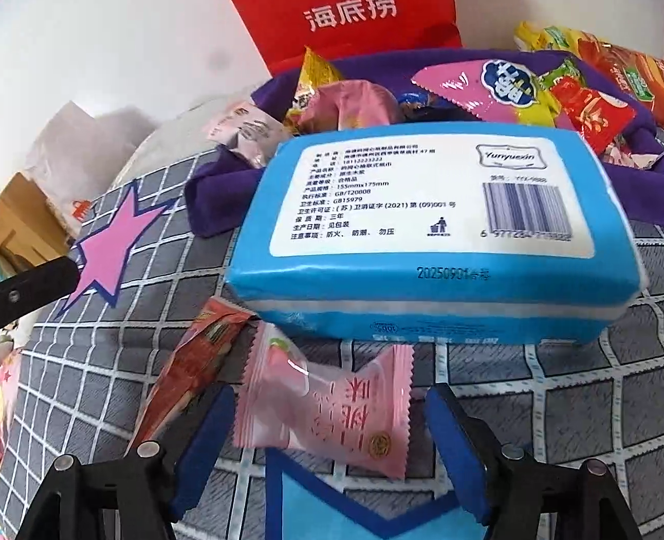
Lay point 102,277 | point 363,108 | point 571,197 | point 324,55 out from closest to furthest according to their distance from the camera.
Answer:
point 571,197
point 363,108
point 102,277
point 324,55

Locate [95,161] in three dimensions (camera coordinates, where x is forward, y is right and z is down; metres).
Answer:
(0.406, -0.398, -0.198)

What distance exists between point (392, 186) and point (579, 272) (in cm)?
7.1

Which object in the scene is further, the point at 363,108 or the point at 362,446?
the point at 363,108

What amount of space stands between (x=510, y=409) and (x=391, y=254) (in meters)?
0.08

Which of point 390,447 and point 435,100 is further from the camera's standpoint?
point 435,100

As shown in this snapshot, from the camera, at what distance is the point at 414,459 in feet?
0.35

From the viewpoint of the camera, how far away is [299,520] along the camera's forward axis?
9.8 centimetres

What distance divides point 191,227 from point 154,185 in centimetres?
14.0

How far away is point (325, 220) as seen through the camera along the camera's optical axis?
0.11m

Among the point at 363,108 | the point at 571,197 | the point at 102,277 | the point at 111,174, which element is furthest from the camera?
the point at 111,174

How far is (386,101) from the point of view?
17.3 centimetres

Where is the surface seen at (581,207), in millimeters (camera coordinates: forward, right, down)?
(85, 87, -25)

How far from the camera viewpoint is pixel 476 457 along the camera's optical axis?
6.4 centimetres

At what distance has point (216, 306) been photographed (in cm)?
17.4

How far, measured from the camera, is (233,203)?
20.3cm

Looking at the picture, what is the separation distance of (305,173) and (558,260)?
0.10 m

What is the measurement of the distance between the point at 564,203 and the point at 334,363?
11.6cm

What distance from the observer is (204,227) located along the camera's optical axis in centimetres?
21.8

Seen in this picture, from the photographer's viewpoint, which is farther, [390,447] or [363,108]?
[363,108]

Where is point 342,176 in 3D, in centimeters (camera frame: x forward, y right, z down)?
(12.2, 0.4, -3.7)

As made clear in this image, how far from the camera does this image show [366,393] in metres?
0.11
